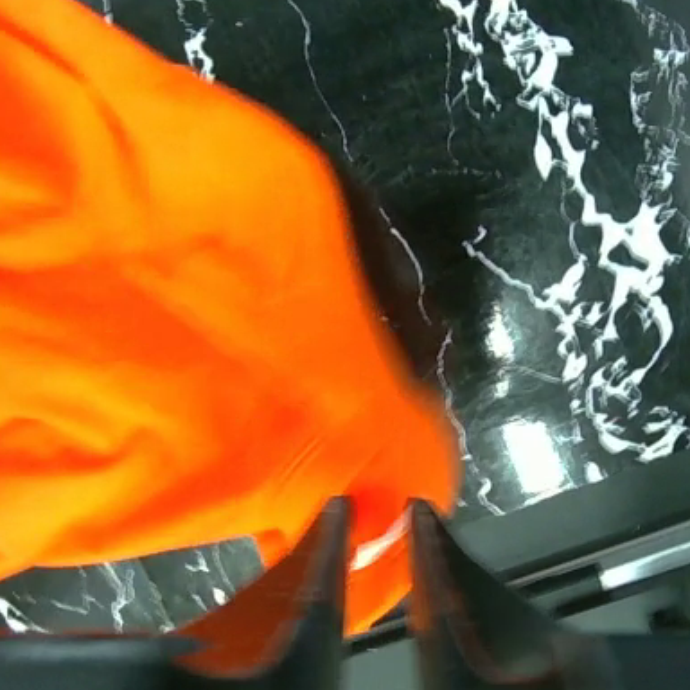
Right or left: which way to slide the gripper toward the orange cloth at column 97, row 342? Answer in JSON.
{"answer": "left"}
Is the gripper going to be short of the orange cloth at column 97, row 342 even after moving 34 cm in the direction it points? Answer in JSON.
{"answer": false}
